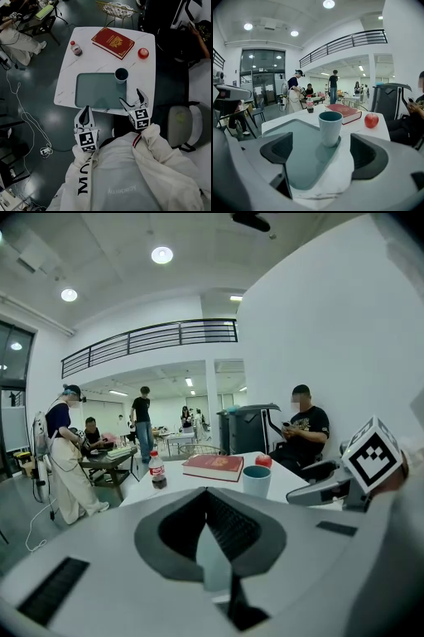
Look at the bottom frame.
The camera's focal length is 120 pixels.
1. Are the camera and the spot at 253,386 more than 1.6 meters apart?
A) No B) Yes
B
2. What's the z-distance of the cup at 257,480 from the camera?
A) 0.54 meters B) 0.28 meters C) 0.15 meters
B
3. Does the spot at 126,389 appear closer to the camera than the spot at 156,425 in this picture?
A) No B) Yes
B
4. Camera-to-spot at 220,482 range?
A) 0.82 meters B) 0.50 meters
B
